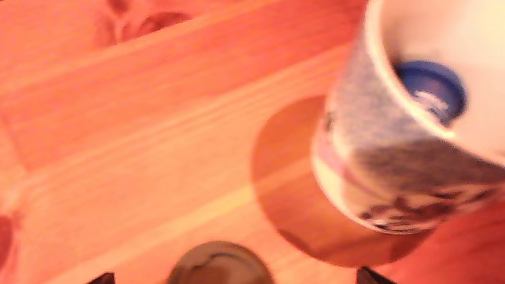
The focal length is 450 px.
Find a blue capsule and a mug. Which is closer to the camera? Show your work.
Blue capsule: at (431, 91), depth: about 18.5 cm
Mug: at (393, 150), depth: about 14.3 cm
Depths: 14.3 < 18.5
Closer: mug
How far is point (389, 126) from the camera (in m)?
0.138
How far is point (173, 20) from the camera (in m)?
0.232
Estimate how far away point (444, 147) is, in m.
0.127
